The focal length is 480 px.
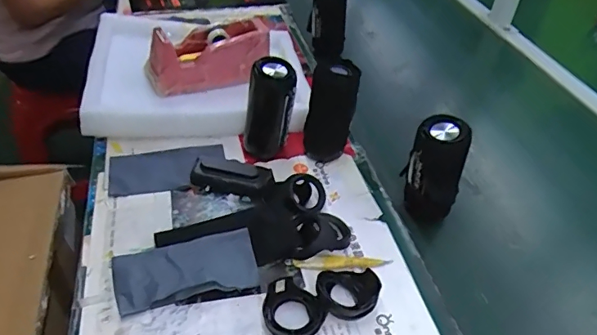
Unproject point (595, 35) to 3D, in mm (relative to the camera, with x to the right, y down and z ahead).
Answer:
(821, -365, 1340)

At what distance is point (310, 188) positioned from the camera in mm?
658

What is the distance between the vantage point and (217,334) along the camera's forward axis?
504 millimetres

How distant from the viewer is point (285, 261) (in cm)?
57.7

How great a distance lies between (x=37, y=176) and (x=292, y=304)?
487 millimetres

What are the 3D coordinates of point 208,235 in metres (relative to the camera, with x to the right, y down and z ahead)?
(-0.109, 0.083, 0.590)

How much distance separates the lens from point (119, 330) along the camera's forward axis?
503 millimetres

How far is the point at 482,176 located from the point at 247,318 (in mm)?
442

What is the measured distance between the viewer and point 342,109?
2.274 feet

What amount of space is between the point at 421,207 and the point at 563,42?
107.9 centimetres

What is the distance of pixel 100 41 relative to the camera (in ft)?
2.67

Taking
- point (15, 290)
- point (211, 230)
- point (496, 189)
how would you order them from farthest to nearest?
point (15, 290) > point (496, 189) > point (211, 230)

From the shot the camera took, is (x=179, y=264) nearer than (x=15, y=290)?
Yes

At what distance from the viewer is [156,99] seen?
0.78 metres

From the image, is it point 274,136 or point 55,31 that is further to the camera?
point 55,31

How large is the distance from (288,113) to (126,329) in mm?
351

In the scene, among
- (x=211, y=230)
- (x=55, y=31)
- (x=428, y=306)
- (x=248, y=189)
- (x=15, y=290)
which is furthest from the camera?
(x=55, y=31)

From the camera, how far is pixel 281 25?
1.14m

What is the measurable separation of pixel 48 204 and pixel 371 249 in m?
0.55

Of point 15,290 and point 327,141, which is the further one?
point 15,290

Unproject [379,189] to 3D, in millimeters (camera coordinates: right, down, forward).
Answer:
(111, 31, 671)

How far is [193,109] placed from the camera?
2.680 ft

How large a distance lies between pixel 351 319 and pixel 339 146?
282mm
